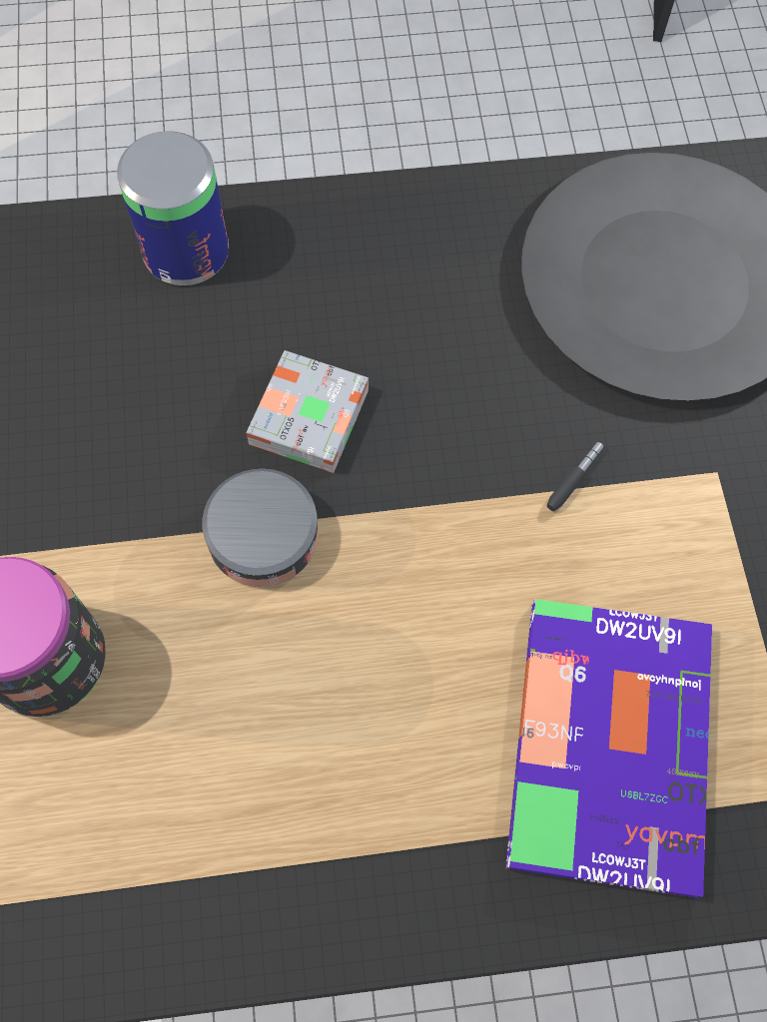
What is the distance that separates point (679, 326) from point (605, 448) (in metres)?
0.13

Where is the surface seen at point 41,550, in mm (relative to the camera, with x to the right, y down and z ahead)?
(-261, 30, 838)

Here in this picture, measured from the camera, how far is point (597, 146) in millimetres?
1747

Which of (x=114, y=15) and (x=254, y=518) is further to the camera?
(x=114, y=15)

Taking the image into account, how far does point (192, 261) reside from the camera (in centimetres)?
89.9

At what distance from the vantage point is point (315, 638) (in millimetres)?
812

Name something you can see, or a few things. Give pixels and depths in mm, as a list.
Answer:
- box [308,411]: 861 mm
- plate [654,274]: 936 mm

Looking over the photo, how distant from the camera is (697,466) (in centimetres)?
87.2

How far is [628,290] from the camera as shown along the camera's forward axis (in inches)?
36.60

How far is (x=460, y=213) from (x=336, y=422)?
9.57 inches

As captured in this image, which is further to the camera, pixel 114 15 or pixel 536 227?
pixel 114 15

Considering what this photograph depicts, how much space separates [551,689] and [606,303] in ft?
1.11

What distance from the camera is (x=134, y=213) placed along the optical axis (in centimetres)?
85.2

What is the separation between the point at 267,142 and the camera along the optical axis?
174.2cm

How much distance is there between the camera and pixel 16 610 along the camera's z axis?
0.70 m

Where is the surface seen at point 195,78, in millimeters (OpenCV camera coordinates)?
(-307, -706, 1790)

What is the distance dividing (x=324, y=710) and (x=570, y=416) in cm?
30.9

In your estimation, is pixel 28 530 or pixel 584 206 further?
pixel 584 206
